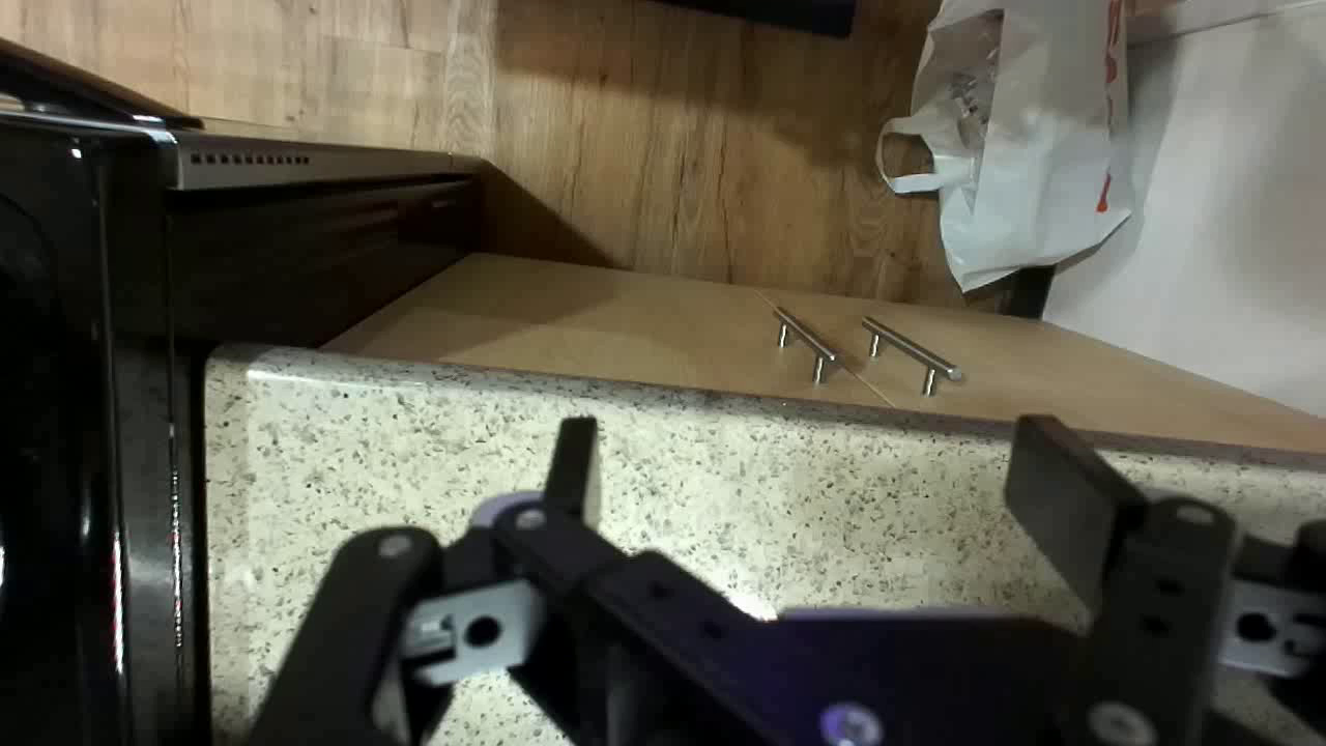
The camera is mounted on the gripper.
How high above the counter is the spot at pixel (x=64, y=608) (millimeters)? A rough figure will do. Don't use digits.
Fifty-eight millimetres
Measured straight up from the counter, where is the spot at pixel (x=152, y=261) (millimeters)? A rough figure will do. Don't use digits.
Twenty-six millimetres
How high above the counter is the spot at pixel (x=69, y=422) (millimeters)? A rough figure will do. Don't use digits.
Fifty-seven millimetres
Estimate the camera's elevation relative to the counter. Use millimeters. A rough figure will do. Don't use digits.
Three hundred sixty-four millimetres
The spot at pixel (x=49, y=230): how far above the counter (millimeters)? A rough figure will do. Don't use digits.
Fifty-six millimetres
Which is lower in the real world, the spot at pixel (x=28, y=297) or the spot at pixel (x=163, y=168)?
The spot at pixel (x=163, y=168)
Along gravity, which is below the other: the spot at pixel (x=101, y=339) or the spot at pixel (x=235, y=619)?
The spot at pixel (x=235, y=619)
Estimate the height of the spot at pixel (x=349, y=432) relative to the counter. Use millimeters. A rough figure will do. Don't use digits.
Zero millimetres
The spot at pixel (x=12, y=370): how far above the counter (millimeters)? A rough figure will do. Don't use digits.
Fifty-seven millimetres
